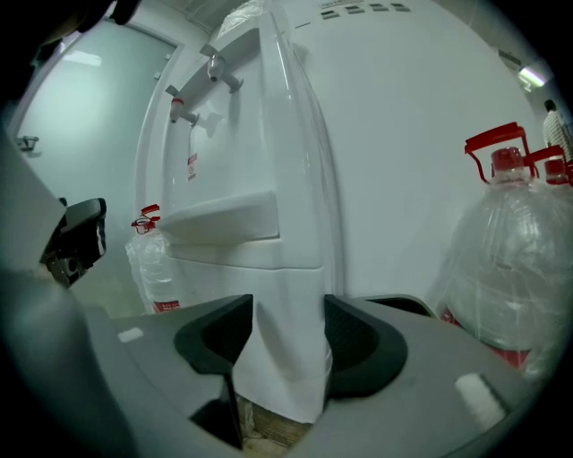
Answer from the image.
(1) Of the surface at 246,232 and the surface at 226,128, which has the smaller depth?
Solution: the surface at 246,232
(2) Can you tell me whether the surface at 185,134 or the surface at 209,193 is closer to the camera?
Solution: the surface at 209,193
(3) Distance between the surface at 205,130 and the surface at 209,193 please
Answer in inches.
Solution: 4.6 in
